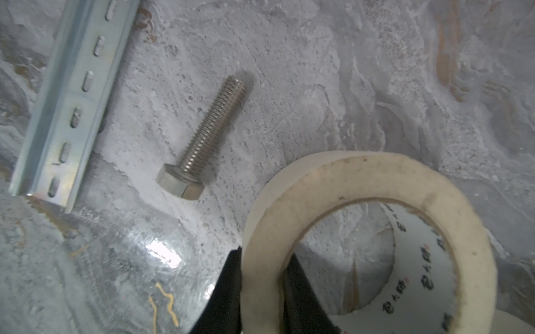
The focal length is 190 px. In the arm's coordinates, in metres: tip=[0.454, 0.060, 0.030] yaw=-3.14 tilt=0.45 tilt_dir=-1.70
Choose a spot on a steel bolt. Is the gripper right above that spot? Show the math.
Steel bolt: pixel (202, 133)
Going straight down, the gripper lands at: (263, 262)
Gap right in the image ≈ -0.031 m
Gap up in the image ≈ 0.062 m
Image right, in the arm's axes = (cos(yaw), sin(yaw)) = (cos(-3.14), sin(-3.14)) = (-1.000, -0.002)
Image up, in the arm's axes = (-sin(yaw), cos(yaw)) = (0.002, -1.000)
Move = gap right · image right + gap up · image up = -0.031 · (-1.000, -0.002) + 0.062 · (0.002, -1.000) = (0.031, -0.062) m
New position = tip + move = (0.454, 0.060) + (0.031, -0.062) = (0.485, -0.002) m
Distance to move = √(0.031² + (-0.062)²) = 0.069 m
Lined up (within 0.02 m)? 0.069 ≥ 0.02, so no
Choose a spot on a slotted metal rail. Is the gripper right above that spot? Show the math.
Slotted metal rail: pixel (69, 95)
Going straight down, the gripper lands at: (263, 262)
Gap right in the image ≈ -0.108 m
Gap up in the image ≈ 0.082 m
Image right, in the arm's axes = (cos(yaw), sin(yaw)) = (cos(-3.14), sin(-3.14)) = (-1.000, -0.002)
Image up, in the arm's axes = (-sin(yaw), cos(yaw)) = (0.002, -1.000)
Move = gap right · image right + gap up · image up = -0.108 · (-1.000, -0.002) + 0.082 · (0.002, -1.000) = (0.108, -0.082) m
New position = tip + move = (0.454, 0.060) + (0.108, -0.082) = (0.562, -0.022) m
Distance to move = √(0.108² + (-0.082)²) = 0.136 m
Lined up (within 0.02 m)? 0.136 ≥ 0.02, so no
